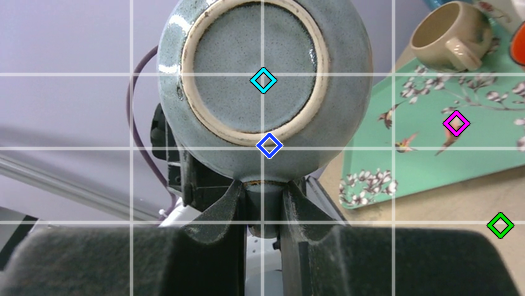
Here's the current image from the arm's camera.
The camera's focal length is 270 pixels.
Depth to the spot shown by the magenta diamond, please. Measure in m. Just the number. 0.413
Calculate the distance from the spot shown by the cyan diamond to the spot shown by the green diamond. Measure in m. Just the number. 0.362
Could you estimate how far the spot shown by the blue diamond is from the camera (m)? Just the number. 0.100
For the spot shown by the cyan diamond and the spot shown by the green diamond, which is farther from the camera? spot shown by the green diamond
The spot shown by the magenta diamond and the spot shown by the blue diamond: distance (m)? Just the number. 0.430
